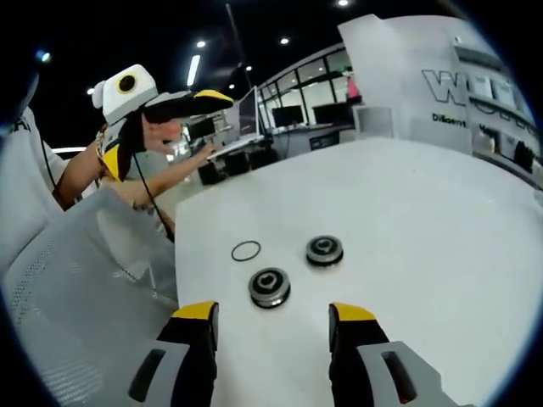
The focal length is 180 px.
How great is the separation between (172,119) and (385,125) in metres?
1.837

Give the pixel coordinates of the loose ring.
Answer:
(247, 249)

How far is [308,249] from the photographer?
0.199 meters

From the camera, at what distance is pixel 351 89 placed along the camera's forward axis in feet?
5.876

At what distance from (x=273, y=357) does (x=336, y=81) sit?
383.5 centimetres

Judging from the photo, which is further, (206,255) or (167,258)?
(167,258)

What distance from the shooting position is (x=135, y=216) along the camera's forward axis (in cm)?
27.5

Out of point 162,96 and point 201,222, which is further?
point 201,222

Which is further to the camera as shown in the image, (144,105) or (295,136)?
(295,136)

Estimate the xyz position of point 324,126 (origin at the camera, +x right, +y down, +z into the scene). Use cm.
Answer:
(65.6, -116.7, 204.7)

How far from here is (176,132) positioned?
0.201m

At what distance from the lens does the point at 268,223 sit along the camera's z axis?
1.008 feet

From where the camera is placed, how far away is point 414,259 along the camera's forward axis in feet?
0.522

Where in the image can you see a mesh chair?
(77, 281)

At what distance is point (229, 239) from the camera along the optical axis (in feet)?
0.951

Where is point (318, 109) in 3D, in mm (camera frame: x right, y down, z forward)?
(914, -2186, 3109)

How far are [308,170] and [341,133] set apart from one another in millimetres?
1922

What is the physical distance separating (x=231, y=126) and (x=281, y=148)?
2352 millimetres

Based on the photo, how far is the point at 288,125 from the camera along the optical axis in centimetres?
259.1
